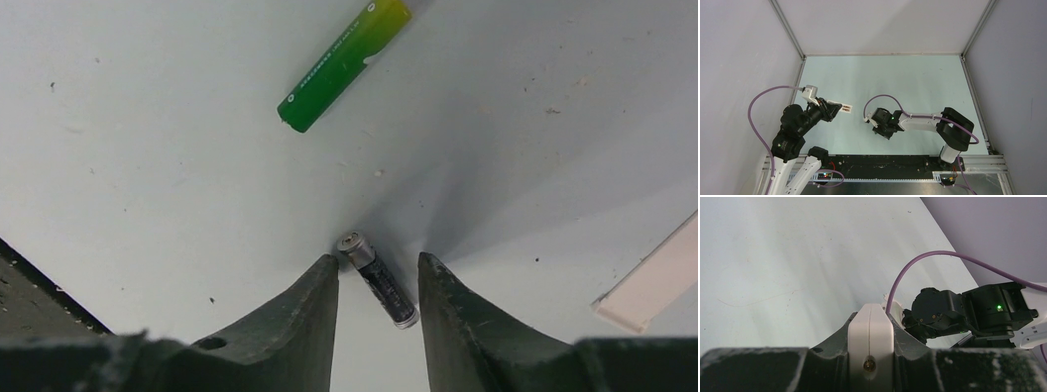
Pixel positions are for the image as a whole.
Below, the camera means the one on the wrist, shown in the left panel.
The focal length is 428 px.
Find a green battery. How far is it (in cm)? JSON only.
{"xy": [344, 59], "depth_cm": 10.8}
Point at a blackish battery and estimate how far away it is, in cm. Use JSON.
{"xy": [379, 278], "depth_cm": 15.2}
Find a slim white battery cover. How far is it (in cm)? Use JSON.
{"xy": [678, 261], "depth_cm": 15.5}
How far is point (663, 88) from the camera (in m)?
0.123
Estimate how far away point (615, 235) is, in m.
0.149
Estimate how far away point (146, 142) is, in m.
0.127
